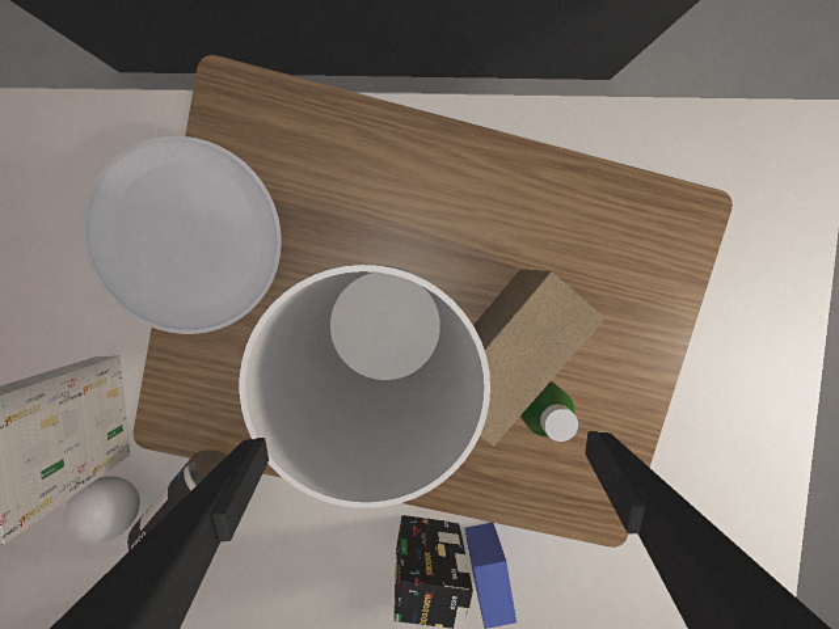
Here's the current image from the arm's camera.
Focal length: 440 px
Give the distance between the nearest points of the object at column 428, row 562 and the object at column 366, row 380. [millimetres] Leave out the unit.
158
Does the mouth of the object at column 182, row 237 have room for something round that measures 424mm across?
no
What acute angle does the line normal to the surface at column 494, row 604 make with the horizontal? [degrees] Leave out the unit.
90
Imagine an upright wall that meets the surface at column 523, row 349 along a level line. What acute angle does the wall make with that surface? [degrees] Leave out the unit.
90
